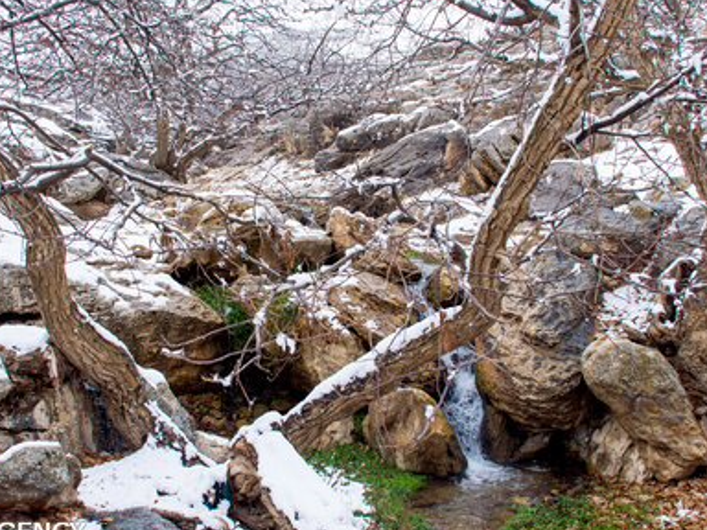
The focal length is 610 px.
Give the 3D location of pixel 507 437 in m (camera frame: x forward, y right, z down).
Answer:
(6.56, 1.58, 1.78)

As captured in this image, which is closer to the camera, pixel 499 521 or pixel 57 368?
pixel 57 368

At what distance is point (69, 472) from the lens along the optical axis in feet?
11.9

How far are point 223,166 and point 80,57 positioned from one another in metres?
10.4

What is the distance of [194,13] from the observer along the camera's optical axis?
4317 millimetres

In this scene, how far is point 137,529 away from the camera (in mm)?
3549

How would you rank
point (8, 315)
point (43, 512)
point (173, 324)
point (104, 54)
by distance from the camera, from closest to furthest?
point (43, 512), point (104, 54), point (8, 315), point (173, 324)

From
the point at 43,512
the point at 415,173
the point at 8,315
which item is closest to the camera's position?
the point at 43,512

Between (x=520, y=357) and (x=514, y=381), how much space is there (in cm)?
29

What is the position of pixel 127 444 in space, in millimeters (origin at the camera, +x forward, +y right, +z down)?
(4503, -1689, 1336)

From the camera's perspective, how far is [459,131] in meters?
10.7

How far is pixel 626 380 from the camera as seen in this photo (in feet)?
18.5

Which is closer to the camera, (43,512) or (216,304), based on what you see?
(43,512)

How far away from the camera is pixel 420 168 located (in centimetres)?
1072

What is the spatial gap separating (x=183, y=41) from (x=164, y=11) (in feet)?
0.90

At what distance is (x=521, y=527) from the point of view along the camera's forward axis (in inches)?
208

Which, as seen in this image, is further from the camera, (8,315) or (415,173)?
(415,173)

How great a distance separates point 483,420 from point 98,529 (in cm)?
429

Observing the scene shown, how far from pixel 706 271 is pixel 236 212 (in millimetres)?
4833

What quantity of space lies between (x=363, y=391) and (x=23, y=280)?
350 centimetres

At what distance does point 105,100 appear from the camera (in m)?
5.57

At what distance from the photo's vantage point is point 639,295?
6.97 meters

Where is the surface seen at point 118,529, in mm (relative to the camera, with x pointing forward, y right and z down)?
(3542, -1375, 1538)
